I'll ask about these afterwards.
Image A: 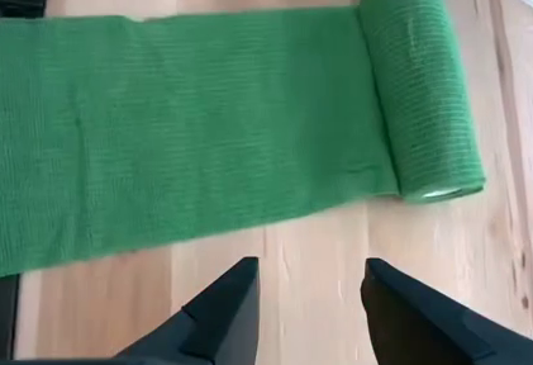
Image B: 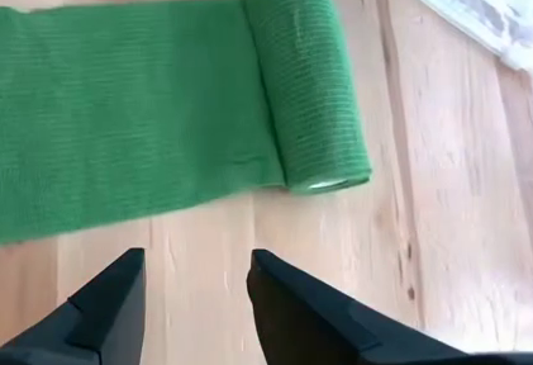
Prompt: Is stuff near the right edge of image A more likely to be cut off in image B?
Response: no

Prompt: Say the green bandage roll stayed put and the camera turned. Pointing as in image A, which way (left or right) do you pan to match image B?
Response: right

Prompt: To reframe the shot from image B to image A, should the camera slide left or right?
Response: left

